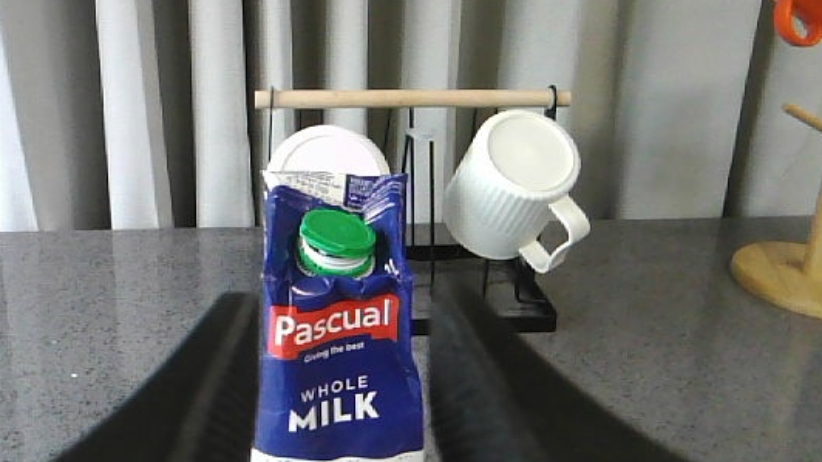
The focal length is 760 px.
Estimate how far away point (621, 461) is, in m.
0.069
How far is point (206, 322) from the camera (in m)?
0.104
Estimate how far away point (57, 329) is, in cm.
57.9
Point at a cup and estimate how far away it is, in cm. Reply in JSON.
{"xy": [512, 180], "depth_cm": 52.5}
